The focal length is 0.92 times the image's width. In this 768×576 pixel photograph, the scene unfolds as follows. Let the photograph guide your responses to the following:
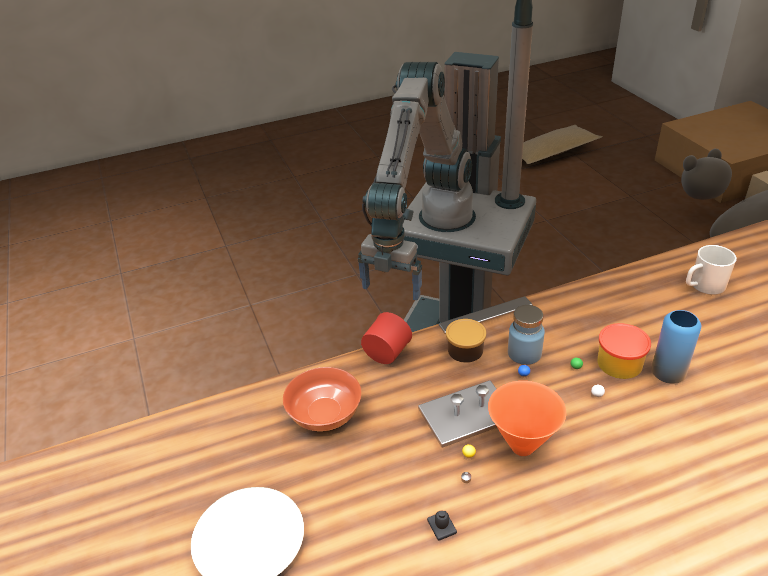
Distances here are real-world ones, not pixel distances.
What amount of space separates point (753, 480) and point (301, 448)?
2.946 feet

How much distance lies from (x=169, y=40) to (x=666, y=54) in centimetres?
290.8

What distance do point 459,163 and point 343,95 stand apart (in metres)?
2.91

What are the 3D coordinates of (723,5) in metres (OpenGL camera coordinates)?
(1.795, 1.493, -3.758)

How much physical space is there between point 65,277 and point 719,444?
290.5cm

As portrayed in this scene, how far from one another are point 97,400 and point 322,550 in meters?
1.71

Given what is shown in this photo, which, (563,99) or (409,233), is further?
(563,99)

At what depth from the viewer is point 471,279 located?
7.806 ft

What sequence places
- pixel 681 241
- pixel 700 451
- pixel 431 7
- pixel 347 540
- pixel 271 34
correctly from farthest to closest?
1. pixel 431 7
2. pixel 271 34
3. pixel 681 241
4. pixel 700 451
5. pixel 347 540

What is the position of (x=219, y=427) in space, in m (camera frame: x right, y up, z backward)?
(-0.359, -0.304, -1.550)

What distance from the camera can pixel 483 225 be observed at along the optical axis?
6.639 feet

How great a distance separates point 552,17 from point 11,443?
13.786 ft

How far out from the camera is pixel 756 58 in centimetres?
392.0

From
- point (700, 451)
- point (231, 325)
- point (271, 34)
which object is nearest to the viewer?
point (700, 451)

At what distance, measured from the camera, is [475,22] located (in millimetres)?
4701

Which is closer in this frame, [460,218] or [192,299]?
[460,218]

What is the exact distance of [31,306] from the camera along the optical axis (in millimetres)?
3176

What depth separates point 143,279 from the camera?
10.804 feet

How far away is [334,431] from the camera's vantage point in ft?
5.00

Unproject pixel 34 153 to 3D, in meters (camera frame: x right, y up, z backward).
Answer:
(-2.014, 0.775, -4.097)

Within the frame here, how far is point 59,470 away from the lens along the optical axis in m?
1.48

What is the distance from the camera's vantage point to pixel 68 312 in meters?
3.13

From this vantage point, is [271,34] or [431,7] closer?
[271,34]
